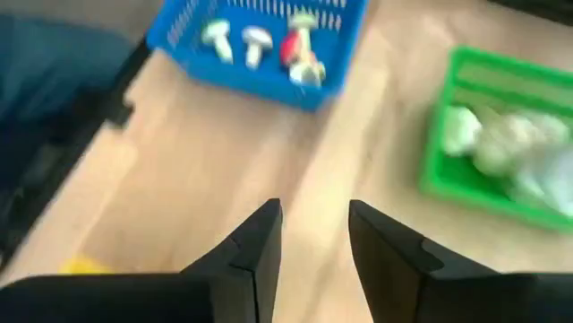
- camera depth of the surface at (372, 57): 28.2 cm
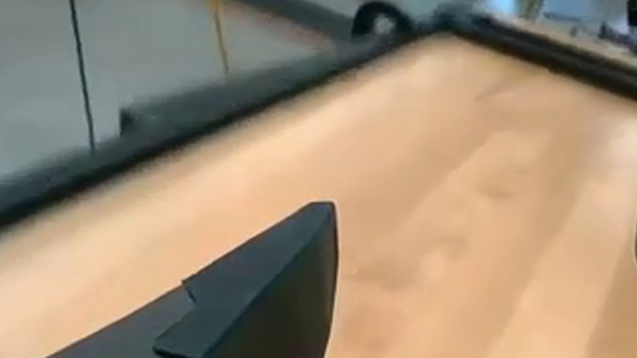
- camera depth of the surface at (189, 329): 6.8 cm
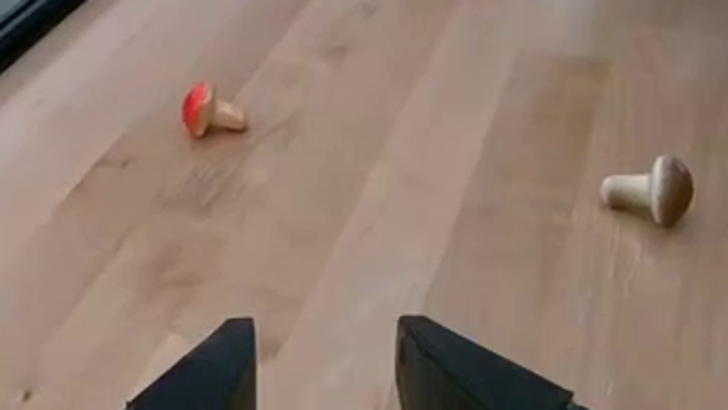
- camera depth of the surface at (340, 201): 33.8 cm
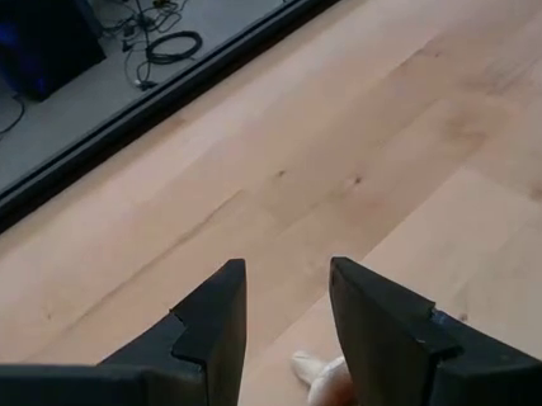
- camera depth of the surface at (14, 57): 220.2 cm
